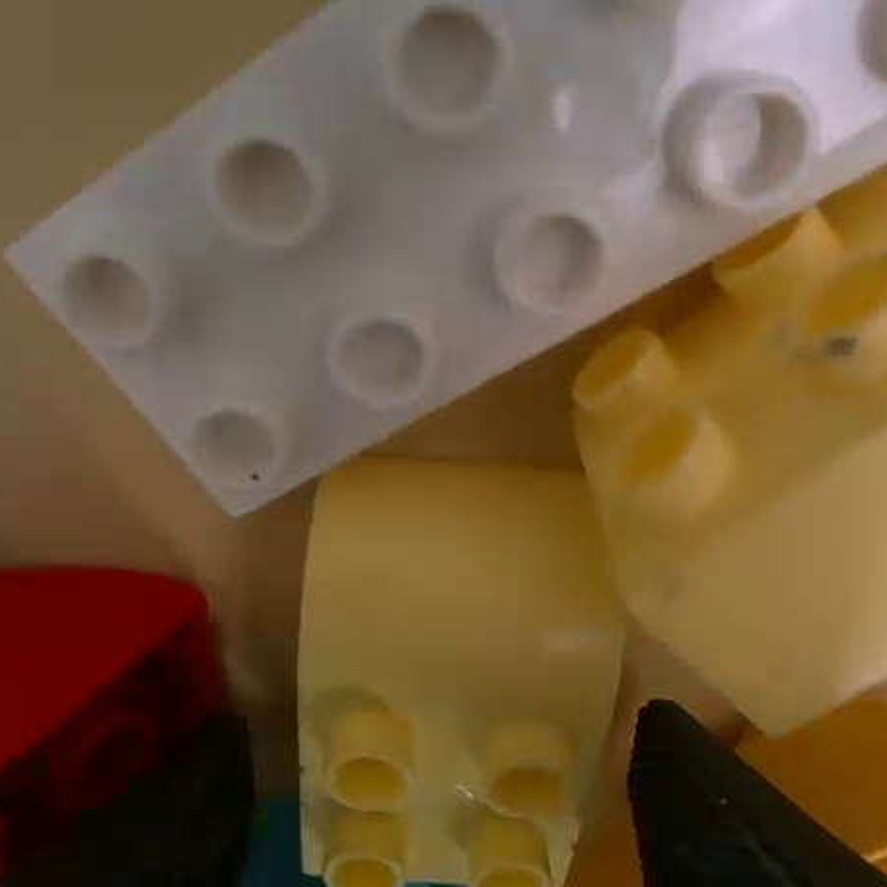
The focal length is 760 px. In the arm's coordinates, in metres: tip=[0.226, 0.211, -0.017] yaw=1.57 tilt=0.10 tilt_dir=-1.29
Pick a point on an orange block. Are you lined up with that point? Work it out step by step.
Orange block: pixel (880, 786)
Where the gripper would land: (444, 749)
Offset right in the picture ≈ 0.051 m
Offset up in the picture ≈ 0.002 m
Picture right, in the arm's axes = (cos(yaw), sin(yaw)) = (cos(1.57), sin(1.57)) = (0.001, 1.000)
Picture up, in the arm's axes = (-sin(yaw), cos(yaw)) = (-1.000, 0.001)
Move = offset right × picture right + offset up × picture up = 0.051 × (0.001, 1.000) + 0.002 × (-1.000, 0.001) = (-0.002, 0.051) m
New position = tip + move = (0.226, 0.211) + (-0.002, 0.051) = (0.224, 0.262) m
Length of the move = √((-0.002)² + 0.051²) = 0.051 m
Lined up (within 0.02 m)? 0.051 ≥ 0.02, so no
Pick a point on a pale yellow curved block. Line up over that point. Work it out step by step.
Pale yellow curved block: pixel (458, 603)
Where the gripper would land: (444, 749)
Offset right in the picture ≈ 0.002 m
Offset up in the picture ≈ 0.029 m
Picture right, in the arm's axes = (cos(yaw), sin(yaw)) = (cos(1.57), sin(1.57)) = (0.001, 1.000)
Picture up, in the arm's axes = (-sin(yaw), cos(yaw)) = (-1.000, 0.001)
Move = offset right × picture right + offset up × picture up = 0.002 × (0.001, 1.000) + 0.029 × (-1.000, 0.001) = (-0.029, 0.002) m
New position = tip + move = (0.226, 0.211) + (-0.029, 0.002) = (0.197, 0.213) m
Length of the move = √((-0.029)² + 0.002²) = 0.029 m
Lined up to begin with (within 0.02 m)? 0.029 ≥ 0.02, so no
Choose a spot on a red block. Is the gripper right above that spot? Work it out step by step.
Red block: pixel (16, 699)
Where the gripper would land: (444, 749)
Offset right in the picture ≈ -0.042 m
Offset up in the picture ≈ 0.020 m
Picture right, in the arm's axes = (cos(yaw), sin(yaw)) = (cos(1.57), sin(1.57)) = (0.001, 1.000)
Picture up, in the arm's axes = (-sin(yaw), cos(yaw)) = (-1.000, 0.001)
Move = offset right × picture right + offset up × picture up = -0.042 × (0.001, 1.000) + 0.020 × (-1.000, 0.001) = (-0.020, -0.042) m
New position = tip + move = (0.226, 0.211) + (-0.020, -0.042) = (0.206, 0.169) m
Length of the move = √((-0.020)² + (-0.042)²) = 0.047 m
Lined up (within 0.02 m)? 0.047 ≥ 0.02, so no
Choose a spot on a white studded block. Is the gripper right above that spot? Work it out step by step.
White studded block: pixel (386, 236)
Where the gripper would land: (444, 749)
Offset right in the picture ≈ -0.004 m
Offset up in the picture ≈ 0.063 m
Picture right, in the arm's axes = (cos(yaw), sin(yaw)) = (cos(1.57), sin(1.57)) = (0.001, 1.000)
Picture up, in the arm's axes = (-sin(yaw), cos(yaw)) = (-1.000, 0.001)
Move = offset right × picture right + offset up × picture up = -0.004 × (0.001, 1.000) + 0.063 × (-1.000, 0.001) = (-0.063, -0.004) m
New position = tip + move = (0.226, 0.211) + (-0.063, -0.004) = (0.163, 0.207) m
Length of the move = √((-0.063)² + (-0.004)²) = 0.063 m
Lined up (within 0.02 m)? 0.063 ≥ 0.02, so no
